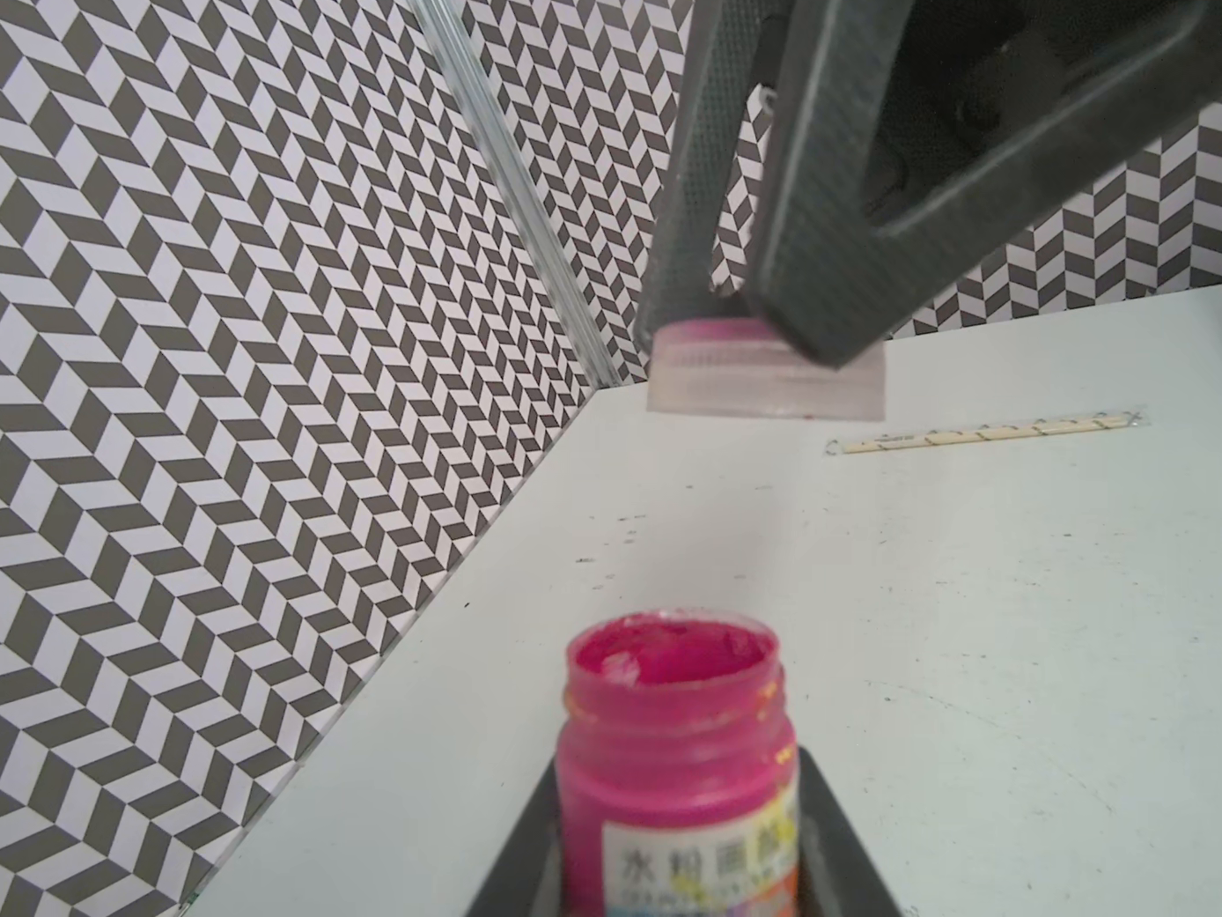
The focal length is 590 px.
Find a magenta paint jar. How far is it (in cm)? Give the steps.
Pixel: (644, 804)
Opposite edges: (555, 763), (797, 763)
Size in pixels = 797 - 555 = 242 px
Physical size ≈ 3.1 cm
Depth = focal length * physical size / size in pixels = 590 * 3.1 / 242 = 7.6 cm
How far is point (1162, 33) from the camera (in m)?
0.07
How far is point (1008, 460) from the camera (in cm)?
41.8
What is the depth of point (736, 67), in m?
0.11
